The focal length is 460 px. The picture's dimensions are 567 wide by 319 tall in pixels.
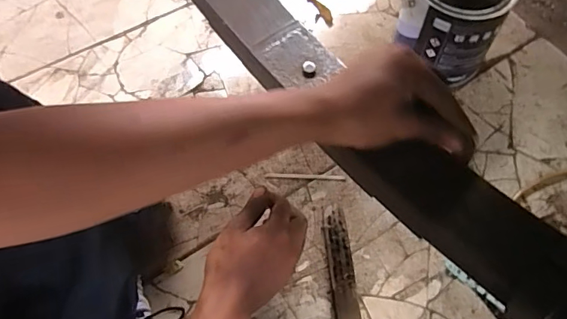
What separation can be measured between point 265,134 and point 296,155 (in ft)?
1.088

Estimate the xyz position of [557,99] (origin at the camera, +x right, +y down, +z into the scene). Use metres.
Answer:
(0.421, -0.092, 0.674)

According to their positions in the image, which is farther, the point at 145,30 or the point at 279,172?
the point at 145,30

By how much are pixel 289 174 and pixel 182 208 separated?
0.153 m

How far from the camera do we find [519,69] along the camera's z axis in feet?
2.312

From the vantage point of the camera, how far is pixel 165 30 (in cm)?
76.1

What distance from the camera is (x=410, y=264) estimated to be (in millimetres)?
584

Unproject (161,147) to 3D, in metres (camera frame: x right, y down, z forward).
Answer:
(-0.082, -0.009, 0.316)

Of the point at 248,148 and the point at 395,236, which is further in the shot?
the point at 395,236

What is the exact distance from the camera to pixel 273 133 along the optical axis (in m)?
0.330

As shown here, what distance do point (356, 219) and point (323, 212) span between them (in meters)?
0.048

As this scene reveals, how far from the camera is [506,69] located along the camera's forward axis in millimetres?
707

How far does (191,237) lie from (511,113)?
1.641 ft

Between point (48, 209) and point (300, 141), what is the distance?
17.4cm

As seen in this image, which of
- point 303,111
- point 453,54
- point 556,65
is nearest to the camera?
point 303,111

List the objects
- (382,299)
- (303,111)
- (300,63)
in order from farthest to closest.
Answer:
(382,299), (300,63), (303,111)

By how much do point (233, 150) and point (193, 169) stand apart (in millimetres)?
31

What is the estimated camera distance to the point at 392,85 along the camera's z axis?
331 mm

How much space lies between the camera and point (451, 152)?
0.368m

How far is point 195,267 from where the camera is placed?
0.591 m

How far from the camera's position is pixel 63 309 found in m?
0.430

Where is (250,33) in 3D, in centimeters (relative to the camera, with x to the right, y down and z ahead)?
(-3.1, -12.1, 43.9)

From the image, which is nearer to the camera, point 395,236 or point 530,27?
point 395,236
